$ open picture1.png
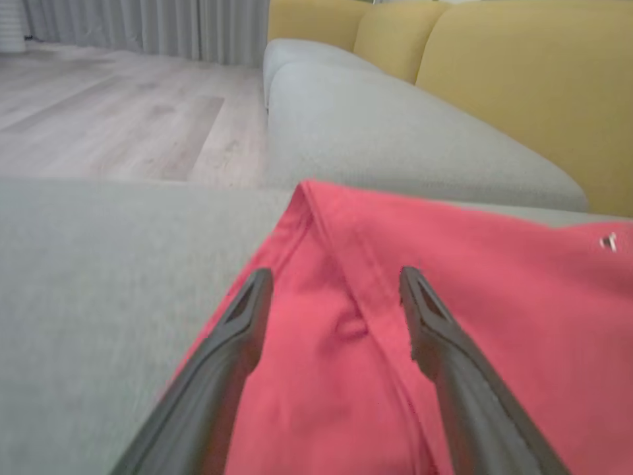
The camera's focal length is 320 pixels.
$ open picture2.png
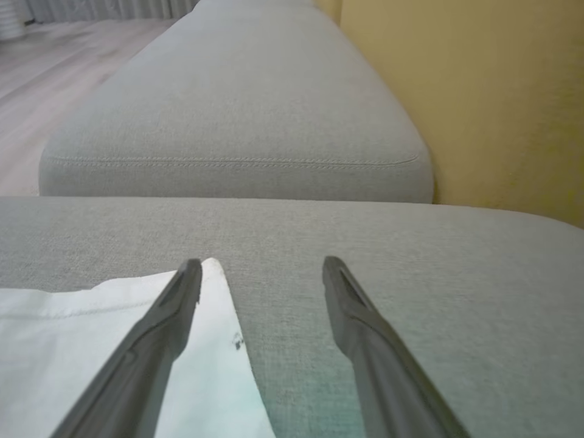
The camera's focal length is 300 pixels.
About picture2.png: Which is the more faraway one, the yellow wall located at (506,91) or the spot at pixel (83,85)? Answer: the spot at pixel (83,85)
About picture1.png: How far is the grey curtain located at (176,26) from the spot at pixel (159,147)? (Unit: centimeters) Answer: about 238 cm
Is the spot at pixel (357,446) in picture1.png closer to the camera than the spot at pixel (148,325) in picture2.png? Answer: no
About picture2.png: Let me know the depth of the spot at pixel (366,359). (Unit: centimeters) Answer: about 7 cm
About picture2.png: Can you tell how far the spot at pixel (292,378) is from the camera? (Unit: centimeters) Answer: about 13 cm
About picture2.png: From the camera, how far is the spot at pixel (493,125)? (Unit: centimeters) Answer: about 37 cm
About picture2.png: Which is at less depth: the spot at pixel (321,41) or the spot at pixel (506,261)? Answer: the spot at pixel (506,261)
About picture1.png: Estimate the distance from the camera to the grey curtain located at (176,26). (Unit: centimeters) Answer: about 297 cm
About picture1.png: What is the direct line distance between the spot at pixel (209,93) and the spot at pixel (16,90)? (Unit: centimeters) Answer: about 96 cm
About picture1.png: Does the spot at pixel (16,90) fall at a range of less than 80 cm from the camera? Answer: no
